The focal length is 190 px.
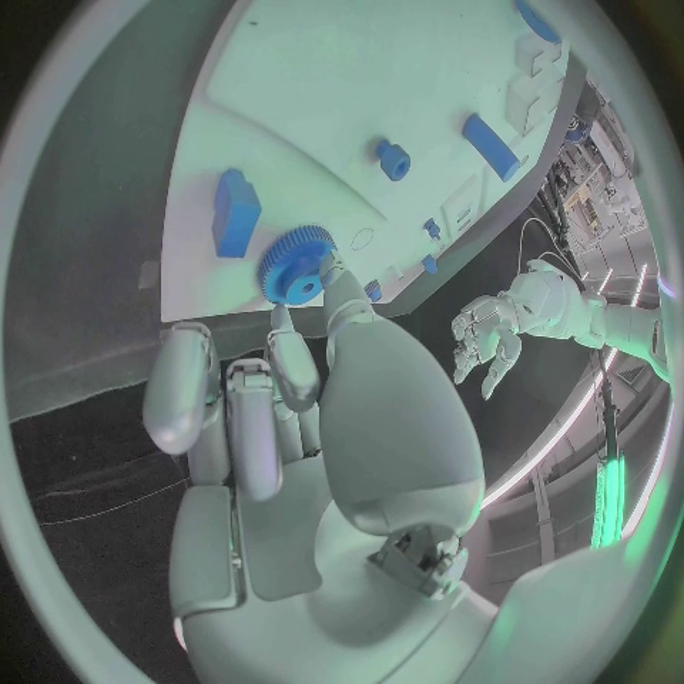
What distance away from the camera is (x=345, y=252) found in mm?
167

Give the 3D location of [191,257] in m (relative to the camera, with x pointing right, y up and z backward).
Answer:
(-0.079, 0.037, -0.085)

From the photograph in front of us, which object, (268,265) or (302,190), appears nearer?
(302,190)

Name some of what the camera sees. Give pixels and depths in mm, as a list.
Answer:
- blue rectangular block (235,213): 57 mm
- gear (295,265): 120 mm

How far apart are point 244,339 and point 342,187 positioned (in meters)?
0.164

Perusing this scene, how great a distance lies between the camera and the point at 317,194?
0.100 m

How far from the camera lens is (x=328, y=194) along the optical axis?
10.5 centimetres

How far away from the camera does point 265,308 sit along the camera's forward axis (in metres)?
0.169

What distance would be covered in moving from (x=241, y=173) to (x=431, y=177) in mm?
129

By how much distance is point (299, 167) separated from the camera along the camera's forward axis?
0.081 m

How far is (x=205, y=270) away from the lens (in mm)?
98

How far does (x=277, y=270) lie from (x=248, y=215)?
0.056 m

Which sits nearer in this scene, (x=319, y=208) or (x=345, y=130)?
(x=345, y=130)

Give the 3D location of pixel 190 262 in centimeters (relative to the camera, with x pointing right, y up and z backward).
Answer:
(-8.2, 3.5, -8.6)

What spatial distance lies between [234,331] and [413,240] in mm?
225

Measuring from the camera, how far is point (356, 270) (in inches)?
8.14

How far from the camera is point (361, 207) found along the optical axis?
0.418ft

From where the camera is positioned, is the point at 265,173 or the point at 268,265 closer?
the point at 265,173
